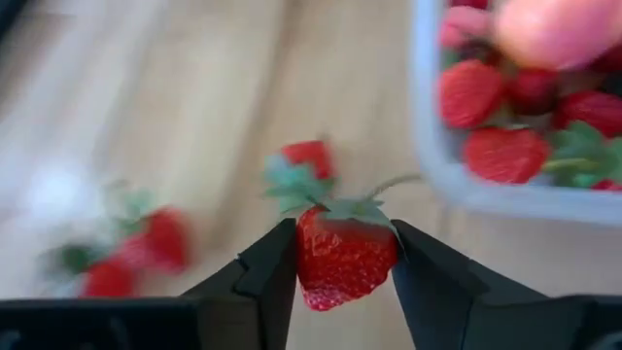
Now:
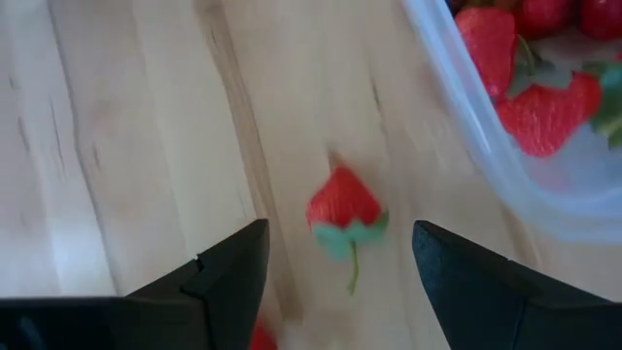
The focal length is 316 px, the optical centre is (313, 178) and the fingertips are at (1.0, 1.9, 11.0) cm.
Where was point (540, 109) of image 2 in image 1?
[498, 145]
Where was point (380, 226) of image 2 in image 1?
[326, 185]
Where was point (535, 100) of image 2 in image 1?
[495, 137]
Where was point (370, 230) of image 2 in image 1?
[317, 184]
